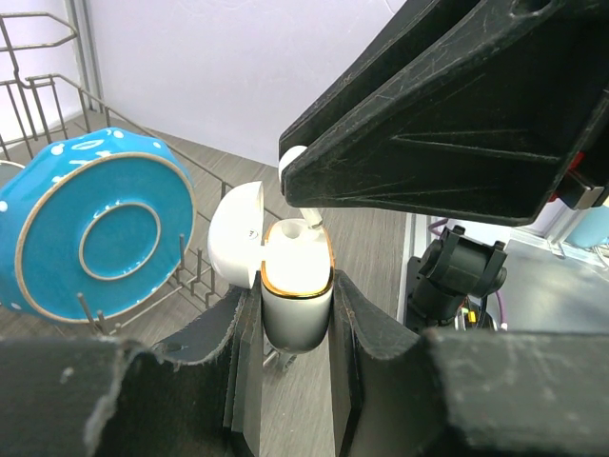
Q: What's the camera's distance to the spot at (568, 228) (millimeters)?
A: 708 mm
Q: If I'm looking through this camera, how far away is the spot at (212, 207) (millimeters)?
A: 623 mm
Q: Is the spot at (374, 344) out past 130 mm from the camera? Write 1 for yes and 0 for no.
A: 0
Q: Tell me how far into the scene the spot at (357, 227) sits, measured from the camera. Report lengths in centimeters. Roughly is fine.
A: 66 cm
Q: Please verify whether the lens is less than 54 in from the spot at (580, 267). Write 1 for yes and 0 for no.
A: 1
